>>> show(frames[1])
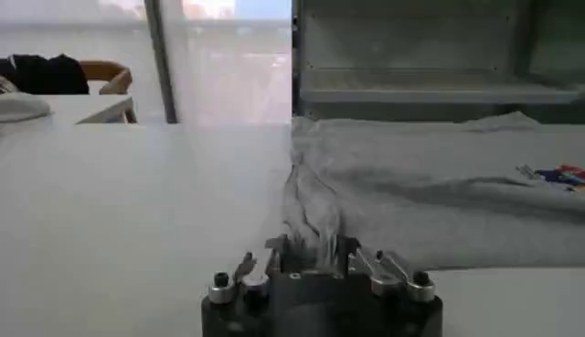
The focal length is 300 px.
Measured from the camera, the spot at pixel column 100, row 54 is 1578mm away.
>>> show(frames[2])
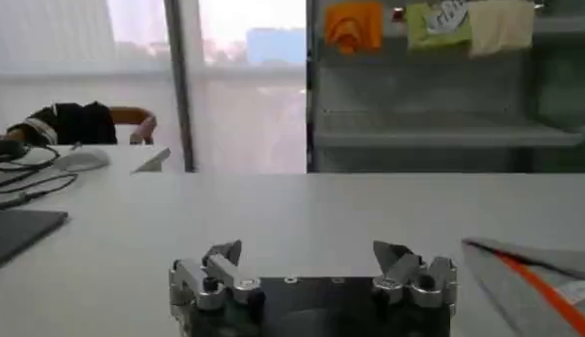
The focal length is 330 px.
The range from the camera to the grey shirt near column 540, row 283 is 276mm.
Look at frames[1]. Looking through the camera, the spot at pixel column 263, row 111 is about 1640mm away.
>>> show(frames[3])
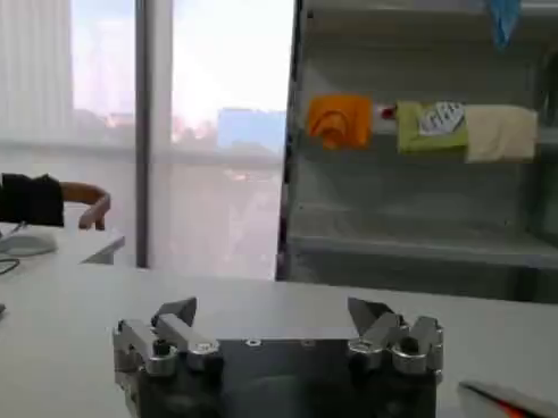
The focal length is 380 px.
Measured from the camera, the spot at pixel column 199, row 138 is 1751mm away.
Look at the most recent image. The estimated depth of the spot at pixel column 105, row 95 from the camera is 1763mm.
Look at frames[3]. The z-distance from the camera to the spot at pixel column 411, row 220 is 1471mm.
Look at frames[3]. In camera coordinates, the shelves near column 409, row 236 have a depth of 1256mm.
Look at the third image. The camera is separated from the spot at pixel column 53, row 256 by 662mm.
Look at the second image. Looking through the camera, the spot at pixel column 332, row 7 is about 1036mm away.
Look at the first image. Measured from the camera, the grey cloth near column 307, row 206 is 247mm away.
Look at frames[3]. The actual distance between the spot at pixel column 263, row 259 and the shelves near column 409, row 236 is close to 770mm.
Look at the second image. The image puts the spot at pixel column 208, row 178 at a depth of 615mm.
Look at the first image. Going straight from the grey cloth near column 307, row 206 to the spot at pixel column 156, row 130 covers 312mm.
